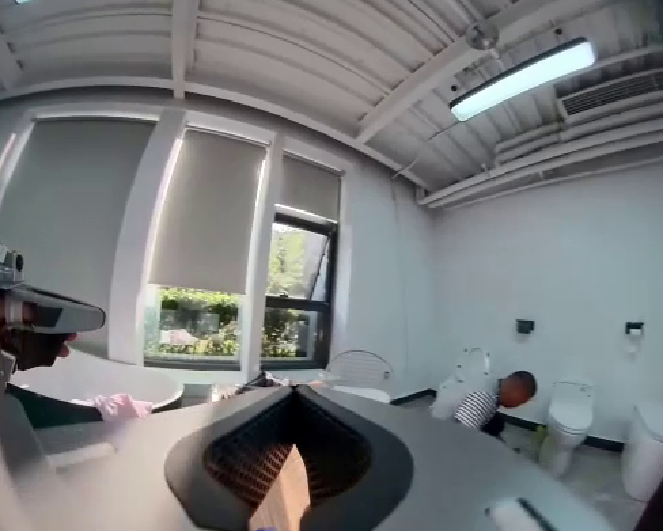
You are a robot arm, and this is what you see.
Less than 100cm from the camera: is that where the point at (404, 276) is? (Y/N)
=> N
